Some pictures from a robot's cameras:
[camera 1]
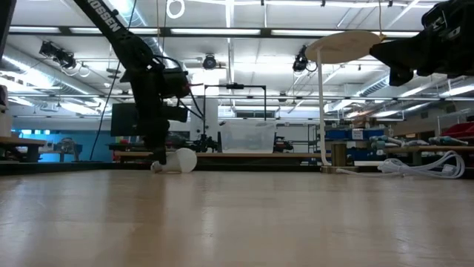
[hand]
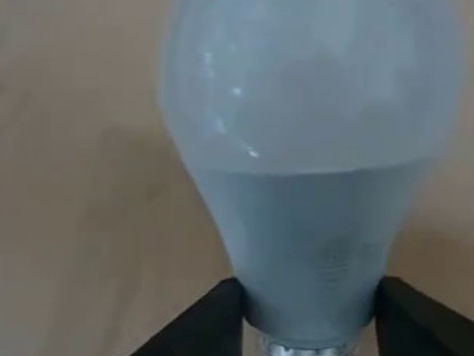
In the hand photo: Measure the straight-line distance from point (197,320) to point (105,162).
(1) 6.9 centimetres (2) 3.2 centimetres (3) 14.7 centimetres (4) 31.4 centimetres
(1) 6.9 centimetres

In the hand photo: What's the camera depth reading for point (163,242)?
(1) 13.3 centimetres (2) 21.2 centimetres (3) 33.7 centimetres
(1) 13.3 centimetres

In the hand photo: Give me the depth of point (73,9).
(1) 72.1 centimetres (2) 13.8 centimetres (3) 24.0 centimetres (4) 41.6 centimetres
(2) 13.8 centimetres

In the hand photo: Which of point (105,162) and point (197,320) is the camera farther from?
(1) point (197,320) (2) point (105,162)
(2) point (105,162)

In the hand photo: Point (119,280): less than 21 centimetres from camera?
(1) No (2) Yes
(2) Yes

